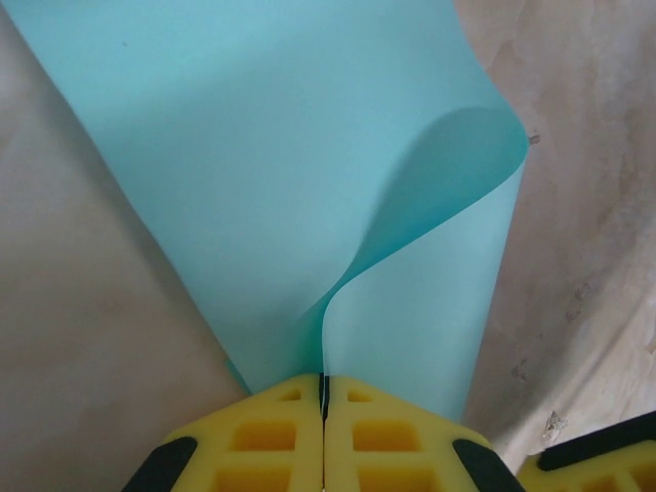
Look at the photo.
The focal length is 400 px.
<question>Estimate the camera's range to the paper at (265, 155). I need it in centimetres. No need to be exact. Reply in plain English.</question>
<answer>I'd say 8 centimetres.</answer>
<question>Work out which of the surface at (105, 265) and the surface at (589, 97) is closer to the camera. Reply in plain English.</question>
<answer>The surface at (105, 265), I think.</answer>
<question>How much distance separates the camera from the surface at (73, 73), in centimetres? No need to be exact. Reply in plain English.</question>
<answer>Approximately 6 centimetres.</answer>
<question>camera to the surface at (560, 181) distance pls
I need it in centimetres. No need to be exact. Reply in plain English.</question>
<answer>Close to 14 centimetres.</answer>
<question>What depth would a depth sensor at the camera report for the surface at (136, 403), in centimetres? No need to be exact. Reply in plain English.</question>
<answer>That's 7 centimetres.</answer>
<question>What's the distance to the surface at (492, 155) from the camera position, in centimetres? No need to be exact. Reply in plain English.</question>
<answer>The surface at (492, 155) sits about 12 centimetres away.</answer>
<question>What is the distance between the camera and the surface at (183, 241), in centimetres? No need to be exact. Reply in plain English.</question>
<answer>I'd estimate 8 centimetres.</answer>
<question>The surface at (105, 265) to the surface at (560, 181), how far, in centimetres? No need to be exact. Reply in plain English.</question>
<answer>It comes to 15 centimetres.</answer>
